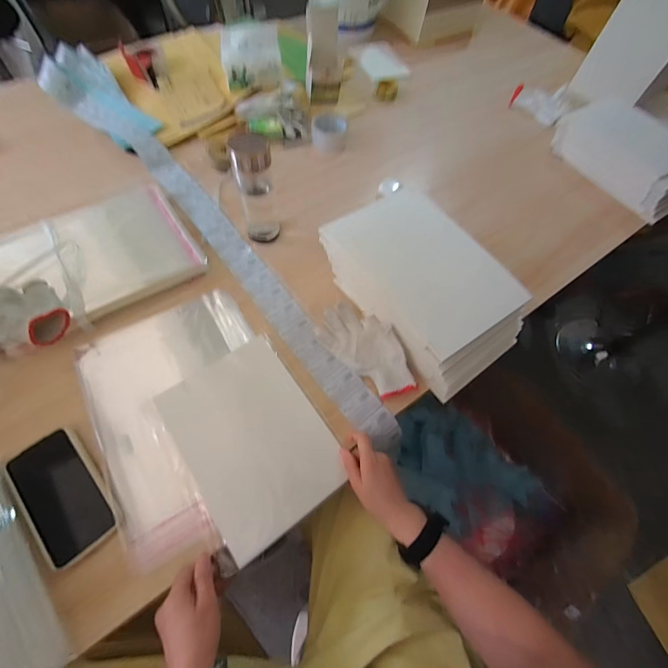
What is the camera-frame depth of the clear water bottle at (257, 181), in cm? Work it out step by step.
Edge pixels: (247, 132), (265, 243)
Physical span across the view ≈ 19.7 cm
Span in pixels = √((265 − 247)² + (243 − 132)²) = 112 px
Focal length ≈ 320 px
Distance = focal length × physical span / span in pixels = 320 × 19.7 / 112 = 56.3 cm
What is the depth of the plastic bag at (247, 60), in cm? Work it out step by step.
Edge pixels: (251, 21), (251, 88)
Physical span across the view ≈ 16.9 cm
Span in pixels = 88 − 21 = 67 px
Distance = focal length × physical span / span in pixels = 320 × 16.9 / 67 = 80.7 cm
